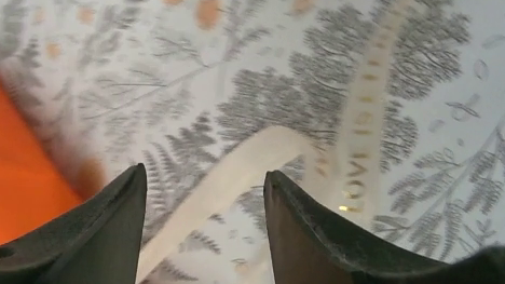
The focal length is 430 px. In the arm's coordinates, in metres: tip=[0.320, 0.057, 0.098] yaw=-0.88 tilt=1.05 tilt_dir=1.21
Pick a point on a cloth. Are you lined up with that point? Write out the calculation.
Cloth: pixel (175, 12)
Spot straight below the gripper: (327, 159)
Offset right in the picture ≈ -0.112 m
Offset up in the picture ≈ 0.094 m
Picture right, in the arm's axes = (cos(yaw), sin(yaw)) = (cos(-0.88), sin(-0.88)) = (0.637, -0.771)
Picture up, in the arm's axes = (-sin(yaw), cos(yaw)) = (0.771, 0.637)
Move = offset right × picture right + offset up × picture up = -0.112 × (0.637, -0.771) + 0.094 × (0.771, 0.637) = (0.001, 0.146) m
New position = tip + move = (0.320, 0.057) + (0.001, 0.146) = (0.321, 0.203) m
Distance to move = √(0.001² + 0.146²) = 0.146 m
Lined up (within 0.02 m)? 0.146 ≥ 0.02, so no
